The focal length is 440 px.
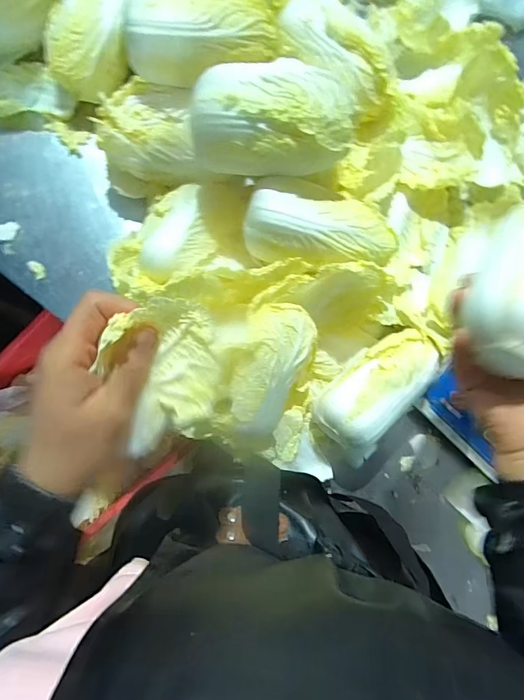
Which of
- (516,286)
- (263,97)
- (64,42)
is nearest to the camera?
(516,286)

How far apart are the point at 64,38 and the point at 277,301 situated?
0.429 metres

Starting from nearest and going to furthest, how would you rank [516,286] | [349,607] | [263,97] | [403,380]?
[349,607] → [516,286] → [263,97] → [403,380]

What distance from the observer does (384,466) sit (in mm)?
572

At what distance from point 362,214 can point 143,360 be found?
35.4 cm

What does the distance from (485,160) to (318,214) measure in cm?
33.6

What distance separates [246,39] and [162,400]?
45.2 centimetres

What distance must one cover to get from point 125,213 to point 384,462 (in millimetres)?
482

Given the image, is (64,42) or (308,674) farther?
(64,42)

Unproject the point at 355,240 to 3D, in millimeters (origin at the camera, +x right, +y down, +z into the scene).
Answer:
(104, -120, 481)

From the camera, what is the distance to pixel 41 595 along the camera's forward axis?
0.255 metres

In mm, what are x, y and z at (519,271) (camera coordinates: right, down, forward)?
(170, -52, 288)

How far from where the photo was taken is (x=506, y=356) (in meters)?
0.297

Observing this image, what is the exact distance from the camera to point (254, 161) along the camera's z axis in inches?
18.40

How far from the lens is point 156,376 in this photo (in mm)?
242

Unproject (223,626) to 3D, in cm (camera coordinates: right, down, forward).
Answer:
(-1.6, 11.5, 18.3)

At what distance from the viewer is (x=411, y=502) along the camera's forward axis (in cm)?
57.0

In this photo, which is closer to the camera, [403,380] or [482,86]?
[403,380]

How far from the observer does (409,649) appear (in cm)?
19.3

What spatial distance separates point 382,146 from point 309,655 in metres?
0.532

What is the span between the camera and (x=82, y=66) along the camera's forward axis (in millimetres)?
554

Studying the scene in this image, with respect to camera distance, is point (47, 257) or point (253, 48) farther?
point (47, 257)

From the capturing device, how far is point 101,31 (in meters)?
0.548
